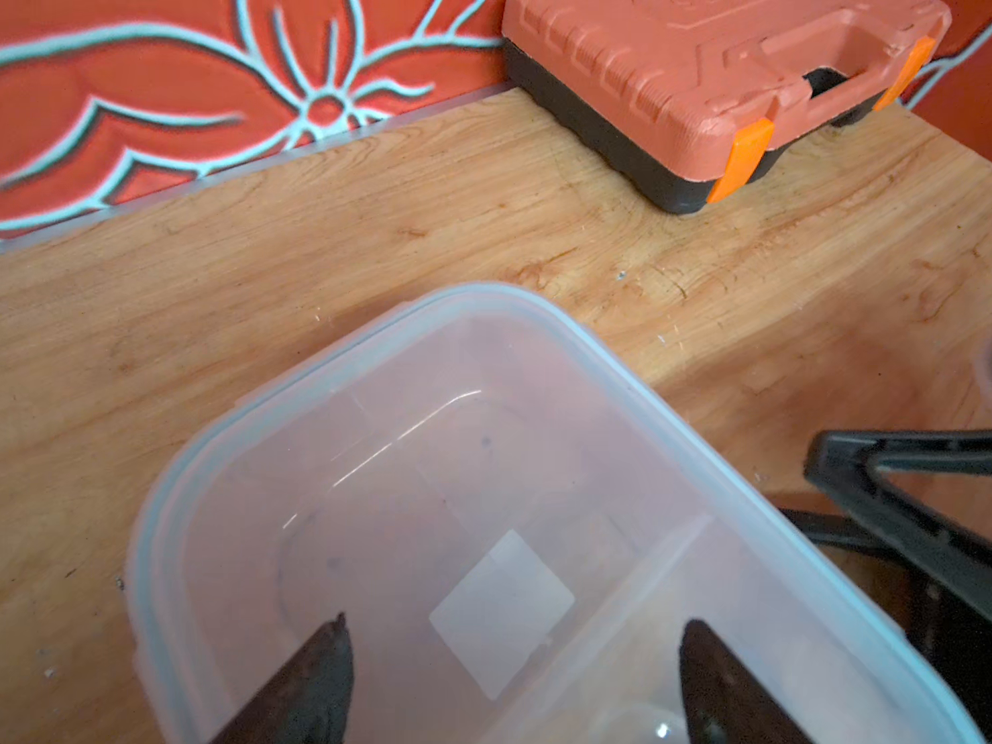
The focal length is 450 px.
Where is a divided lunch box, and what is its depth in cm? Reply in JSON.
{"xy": [459, 484], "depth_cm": 19.0}
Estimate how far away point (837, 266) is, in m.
0.27
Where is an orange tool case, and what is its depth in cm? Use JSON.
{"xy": [687, 88], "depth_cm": 24.3}
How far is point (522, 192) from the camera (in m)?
0.28
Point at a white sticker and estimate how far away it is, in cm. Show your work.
Location: (496, 616)
Endpoints: (464, 578), (536, 648)
Apparent size = sqrt((536 - 464)^2 + (648 - 578)^2) = 100 px
True size: about 3.5 cm
Depth = focal length * true size / apparent size = 450 * 3.5 / 100 = 15.8 cm
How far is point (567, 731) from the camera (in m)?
0.15
